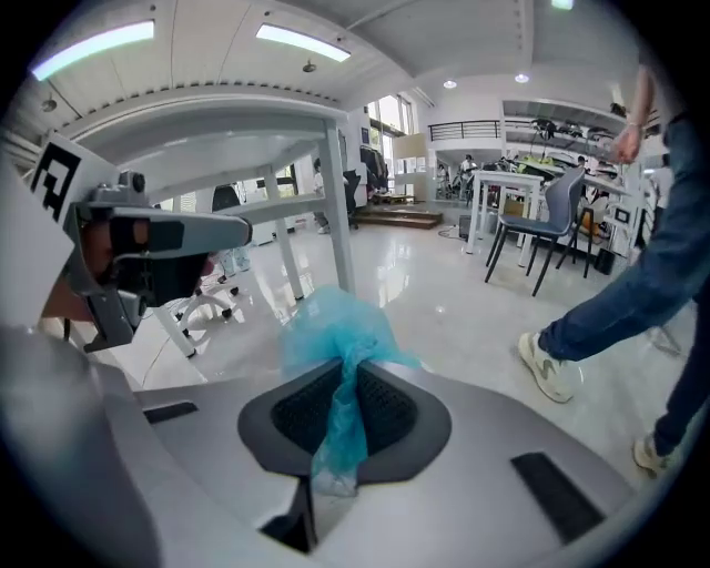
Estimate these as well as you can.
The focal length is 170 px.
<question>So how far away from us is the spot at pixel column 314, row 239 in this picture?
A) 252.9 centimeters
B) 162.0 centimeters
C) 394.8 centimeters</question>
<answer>A</answer>
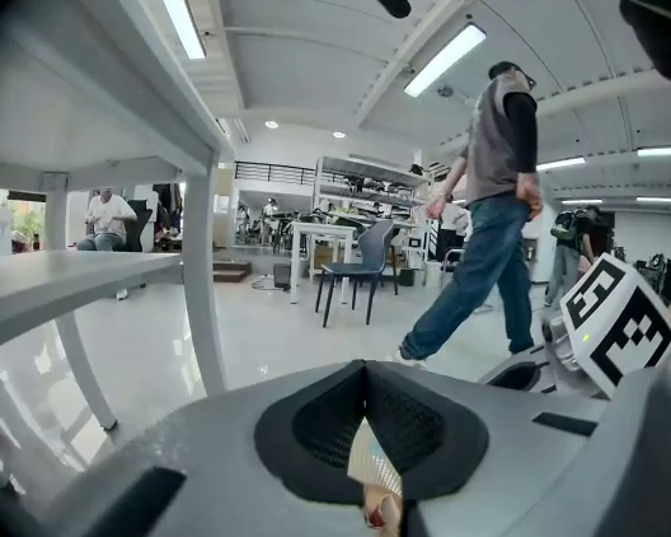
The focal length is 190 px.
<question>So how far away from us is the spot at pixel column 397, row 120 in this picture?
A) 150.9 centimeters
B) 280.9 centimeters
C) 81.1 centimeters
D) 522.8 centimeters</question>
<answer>B</answer>
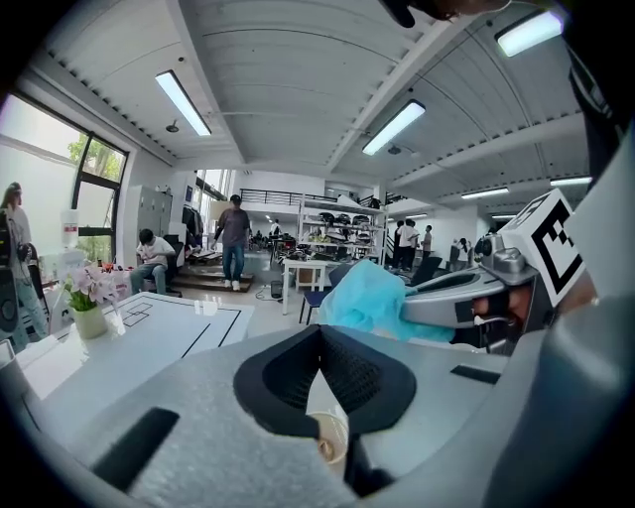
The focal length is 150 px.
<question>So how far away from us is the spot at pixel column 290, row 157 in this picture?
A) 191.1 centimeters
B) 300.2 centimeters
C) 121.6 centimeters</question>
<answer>B</answer>
